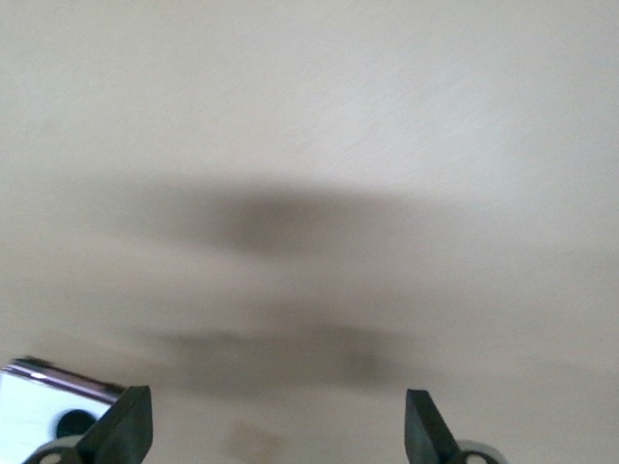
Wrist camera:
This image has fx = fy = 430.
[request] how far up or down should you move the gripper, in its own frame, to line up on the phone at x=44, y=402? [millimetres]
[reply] Go 34 millimetres down.
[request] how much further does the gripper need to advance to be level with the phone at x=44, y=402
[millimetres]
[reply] Roughly 63 millimetres ahead of the tips.
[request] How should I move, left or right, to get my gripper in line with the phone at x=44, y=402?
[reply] Left, as far as I can tell.
